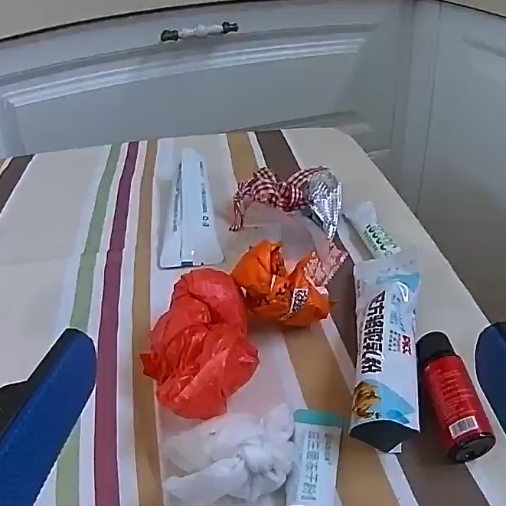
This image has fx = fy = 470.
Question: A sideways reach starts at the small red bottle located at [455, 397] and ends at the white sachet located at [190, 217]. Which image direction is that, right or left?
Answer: Left.

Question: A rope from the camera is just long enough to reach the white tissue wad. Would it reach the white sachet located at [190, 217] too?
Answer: No.

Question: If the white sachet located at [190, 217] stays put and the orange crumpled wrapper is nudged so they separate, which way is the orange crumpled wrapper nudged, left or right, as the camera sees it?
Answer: Right.

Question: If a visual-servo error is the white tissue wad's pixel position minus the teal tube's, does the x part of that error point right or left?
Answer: Left.

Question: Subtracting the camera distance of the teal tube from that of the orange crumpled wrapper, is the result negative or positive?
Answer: Positive.

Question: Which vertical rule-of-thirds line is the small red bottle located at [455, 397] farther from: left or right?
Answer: Left.

